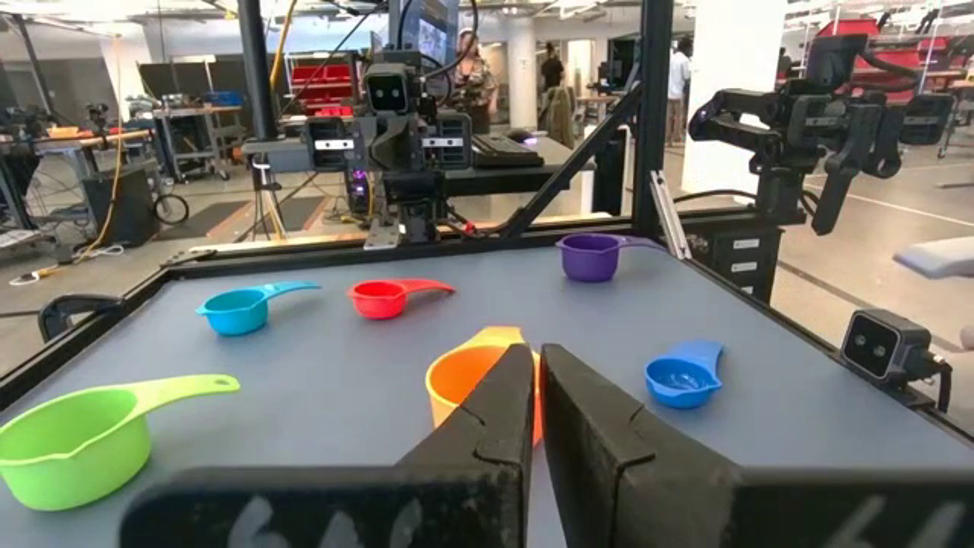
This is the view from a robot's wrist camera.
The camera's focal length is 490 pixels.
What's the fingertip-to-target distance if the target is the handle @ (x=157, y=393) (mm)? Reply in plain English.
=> The separation between the fingertips and the handle @ (x=157, y=393) measures 352 millimeters.
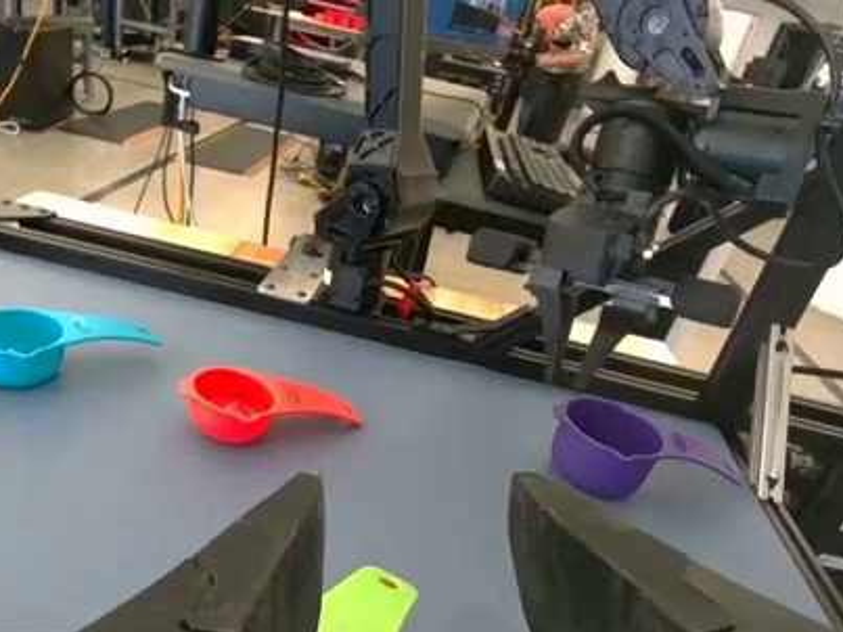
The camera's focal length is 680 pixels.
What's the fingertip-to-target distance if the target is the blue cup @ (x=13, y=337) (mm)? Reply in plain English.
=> The separation between the fingertips and the blue cup @ (x=13, y=337) measures 441 millimeters.
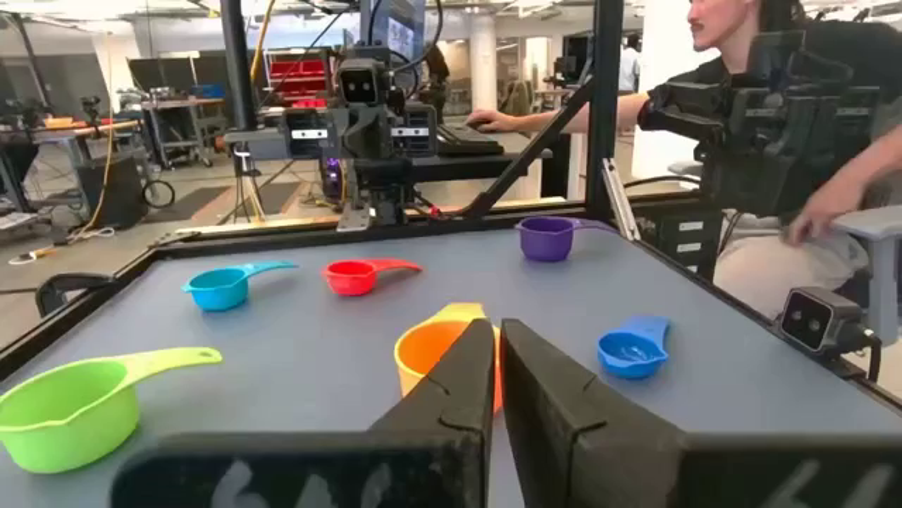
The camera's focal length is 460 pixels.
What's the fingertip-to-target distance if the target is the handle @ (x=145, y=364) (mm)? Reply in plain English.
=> The separation between the fingertips and the handle @ (x=145, y=364) measures 351 millimeters.
